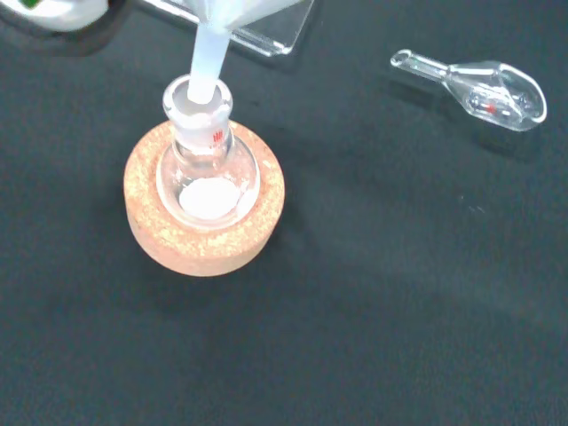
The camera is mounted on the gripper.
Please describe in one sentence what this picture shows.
A small glass flask containing a white substance rests in a round cork ring on a dark surface, with a translucent funnel in its neck and another piece of clear glassware lying nearby.
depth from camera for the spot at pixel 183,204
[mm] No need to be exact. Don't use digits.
Two hundred fifty-five millimetres
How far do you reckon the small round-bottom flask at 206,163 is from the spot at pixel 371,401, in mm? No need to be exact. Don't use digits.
One hundred forty-five millimetres
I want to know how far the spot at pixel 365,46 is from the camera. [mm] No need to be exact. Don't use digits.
Three hundred sixty-five millimetres
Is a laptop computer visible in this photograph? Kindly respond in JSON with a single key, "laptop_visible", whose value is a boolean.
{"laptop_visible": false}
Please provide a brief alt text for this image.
Glass flask with funnel on a cork ring
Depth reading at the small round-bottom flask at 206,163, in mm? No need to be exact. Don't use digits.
Two hundred forty-five millimetres
